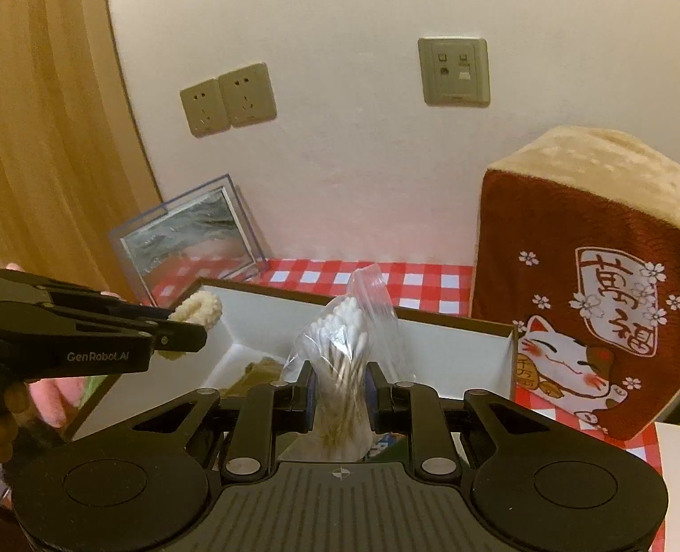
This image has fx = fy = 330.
Q1. please estimate depth for the spot at pixel (502,69)
[millimetres]
A1. 315

Q2. what is distance between the spot at pixel (363,506) and the spot at pixel (369,52)
[millimetres]
A2. 450

Q3. Roughly how far is the spot at pixel (125,68) from the spot at pixel (102,338) in the actual scene in millimetres?
A3. 614

Q4. Please tell me the depth of the spot at pixel (369,52) as seen from the camera. [millimetres]
A4. 356

